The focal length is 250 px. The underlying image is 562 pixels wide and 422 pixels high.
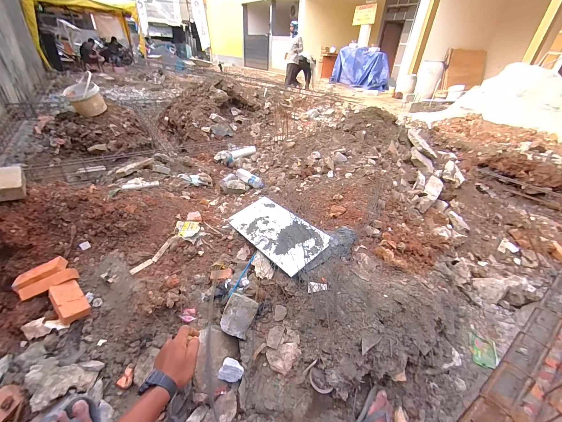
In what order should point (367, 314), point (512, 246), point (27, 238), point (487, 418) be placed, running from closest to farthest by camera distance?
point (367, 314) < point (487, 418) < point (27, 238) < point (512, 246)

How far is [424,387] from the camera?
3.150 ft

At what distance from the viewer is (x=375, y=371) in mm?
810

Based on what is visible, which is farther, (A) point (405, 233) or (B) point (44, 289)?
(A) point (405, 233)

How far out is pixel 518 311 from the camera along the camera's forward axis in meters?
1.393

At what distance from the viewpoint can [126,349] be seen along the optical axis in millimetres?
850

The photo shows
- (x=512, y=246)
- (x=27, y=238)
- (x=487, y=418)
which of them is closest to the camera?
(x=487, y=418)

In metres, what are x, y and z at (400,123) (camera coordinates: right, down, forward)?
(1.000, -0.727, 2.099)

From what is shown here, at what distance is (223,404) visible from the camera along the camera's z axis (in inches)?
31.33

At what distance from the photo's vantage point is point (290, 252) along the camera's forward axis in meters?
1.025

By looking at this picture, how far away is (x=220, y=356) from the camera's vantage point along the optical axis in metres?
0.876

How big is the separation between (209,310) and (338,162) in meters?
1.188

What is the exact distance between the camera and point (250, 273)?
1057 millimetres

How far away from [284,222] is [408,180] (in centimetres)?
116.8

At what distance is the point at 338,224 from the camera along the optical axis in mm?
1163

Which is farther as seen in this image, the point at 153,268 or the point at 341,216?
the point at 341,216

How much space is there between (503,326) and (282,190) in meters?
1.382

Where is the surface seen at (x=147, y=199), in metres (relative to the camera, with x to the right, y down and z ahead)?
(-0.671, -0.057, 1.266)

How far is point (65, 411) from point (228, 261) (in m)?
0.642

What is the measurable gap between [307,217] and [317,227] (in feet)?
0.285

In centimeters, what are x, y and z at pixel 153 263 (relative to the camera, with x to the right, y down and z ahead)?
(-54.0, 22.1, 106.0)

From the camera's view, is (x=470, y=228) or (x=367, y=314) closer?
(x=367, y=314)

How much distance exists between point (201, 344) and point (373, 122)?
1.967 metres
